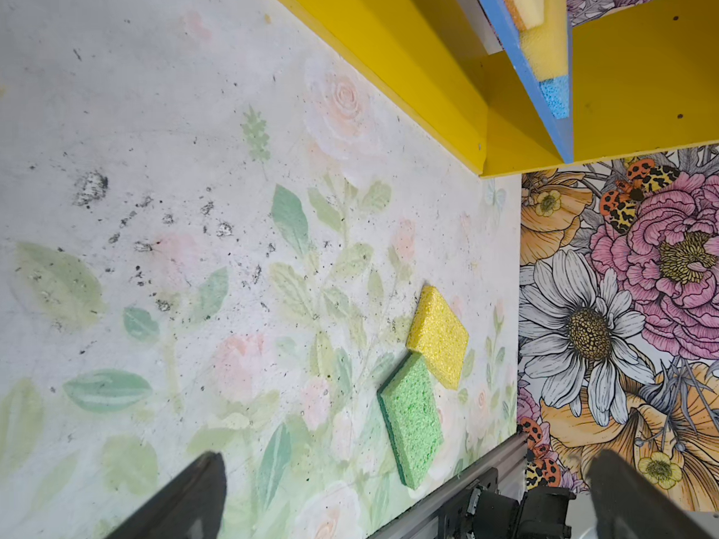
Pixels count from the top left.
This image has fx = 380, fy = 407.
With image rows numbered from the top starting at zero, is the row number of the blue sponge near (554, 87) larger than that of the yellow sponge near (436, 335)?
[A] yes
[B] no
[B] no
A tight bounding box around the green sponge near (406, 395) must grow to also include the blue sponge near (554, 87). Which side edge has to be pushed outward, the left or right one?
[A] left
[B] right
[B] right
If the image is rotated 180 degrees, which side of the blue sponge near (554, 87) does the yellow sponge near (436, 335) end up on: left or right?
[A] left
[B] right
[B] right
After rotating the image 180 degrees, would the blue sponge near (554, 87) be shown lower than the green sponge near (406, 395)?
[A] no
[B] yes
[B] yes
